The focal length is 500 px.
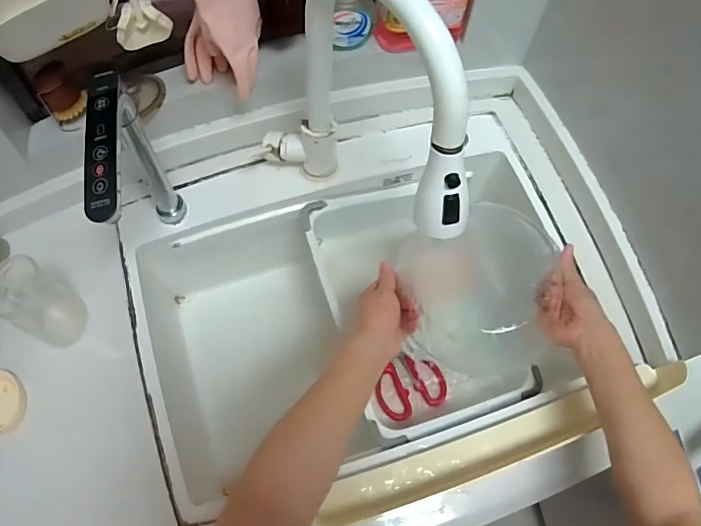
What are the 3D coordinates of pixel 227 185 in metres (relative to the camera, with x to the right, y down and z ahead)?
(-0.171, -0.112, 0.676)

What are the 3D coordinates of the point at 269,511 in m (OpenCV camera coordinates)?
(-0.057, 0.173, 0.312)

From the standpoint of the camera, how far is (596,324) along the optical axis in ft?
1.550

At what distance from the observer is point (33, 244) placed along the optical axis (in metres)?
0.663

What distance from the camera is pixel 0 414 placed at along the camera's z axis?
0.493m

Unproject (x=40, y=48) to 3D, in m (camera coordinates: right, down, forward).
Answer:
(-0.330, -0.248, 0.425)

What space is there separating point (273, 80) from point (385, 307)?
0.355m

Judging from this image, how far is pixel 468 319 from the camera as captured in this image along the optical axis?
690mm

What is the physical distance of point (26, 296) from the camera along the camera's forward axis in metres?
0.524

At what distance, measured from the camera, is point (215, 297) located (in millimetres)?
788

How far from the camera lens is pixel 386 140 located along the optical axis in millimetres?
708

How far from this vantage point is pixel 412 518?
50.2cm

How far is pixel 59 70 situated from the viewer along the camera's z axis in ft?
1.620
